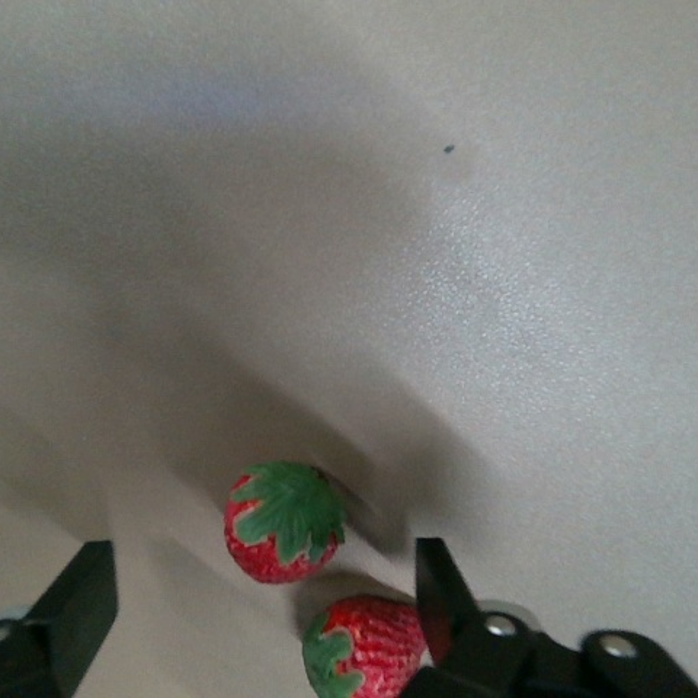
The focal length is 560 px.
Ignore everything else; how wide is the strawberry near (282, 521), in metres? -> About 0.031 metres.
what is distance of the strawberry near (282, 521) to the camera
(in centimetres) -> About 13.9 centimetres.
